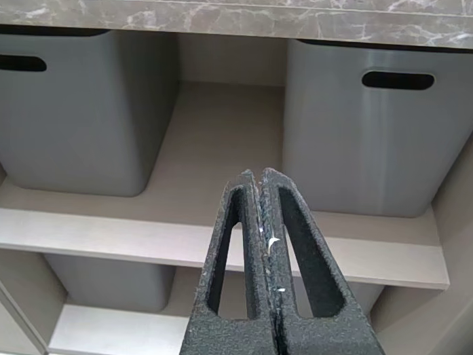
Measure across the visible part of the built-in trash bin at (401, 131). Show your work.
Actual size ≈ 22.9 cm
Opposite edges: (283, 124), (469, 135)
Size in pixels = √((469 − 283)² + (135 − 124)²) = 186 px
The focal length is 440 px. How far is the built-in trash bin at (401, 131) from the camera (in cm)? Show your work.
Depth = focal length × actual size / size in pixels = 440 × 22.9 / 186 = 54.2 cm
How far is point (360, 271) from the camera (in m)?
0.63
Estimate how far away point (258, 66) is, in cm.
89.1
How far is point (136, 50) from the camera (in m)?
0.58
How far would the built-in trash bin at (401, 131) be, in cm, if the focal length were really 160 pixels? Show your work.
Depth = focal length × actual size / size in pixels = 160 × 22.9 / 186 = 19.7 cm
